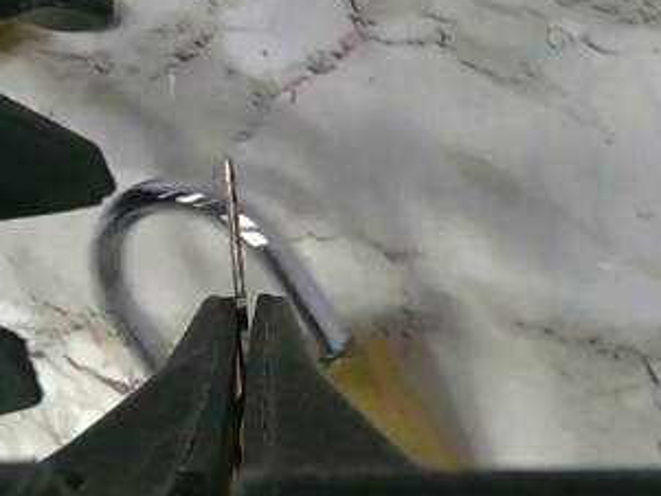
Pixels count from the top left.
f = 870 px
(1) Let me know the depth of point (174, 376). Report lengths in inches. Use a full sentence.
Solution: From the viewpoint of this photo, point (174, 376) is 4.1 in away.
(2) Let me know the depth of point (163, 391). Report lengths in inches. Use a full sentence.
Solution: From the viewpoint of this photo, point (163, 391) is 3.9 in away.
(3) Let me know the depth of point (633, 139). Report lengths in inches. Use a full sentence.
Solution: From the viewpoint of this photo, point (633, 139) is 6.5 in away.
